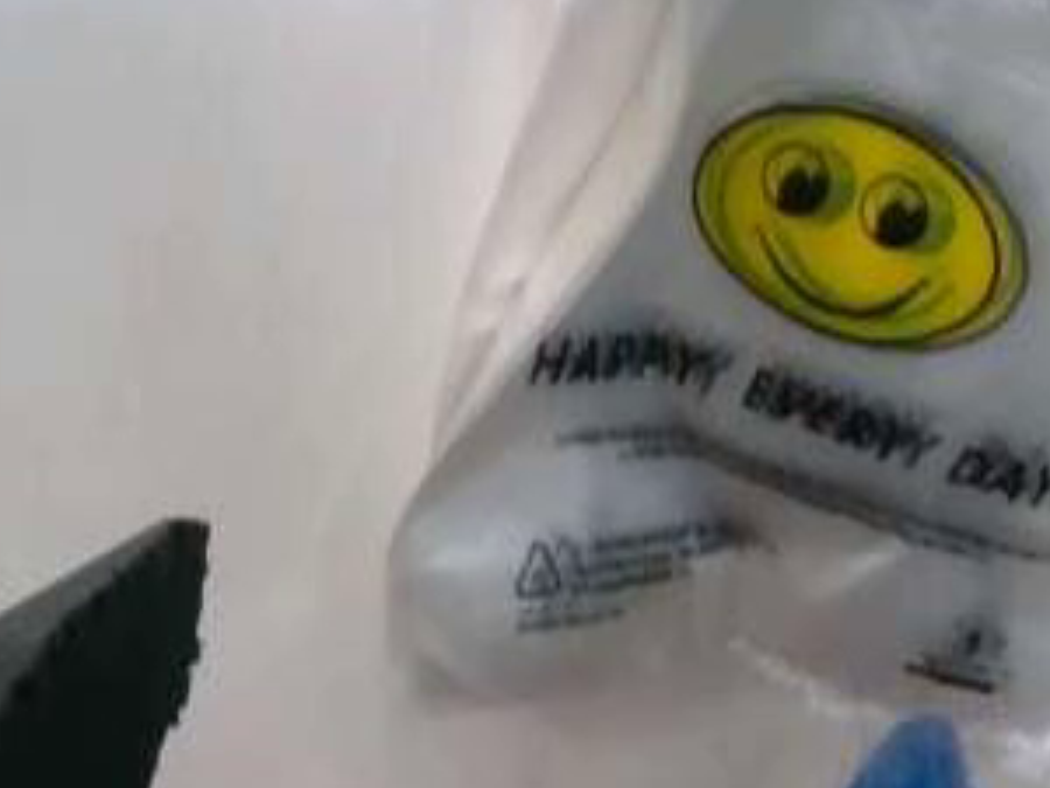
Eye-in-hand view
the yellow smiley span (cm) = 11.6
distance the yellow smiley at <834, 211> to the white bag at <922, 211> (cm) = 3.0
the white bag at <922, 211> observed depth (cm) = 39.7
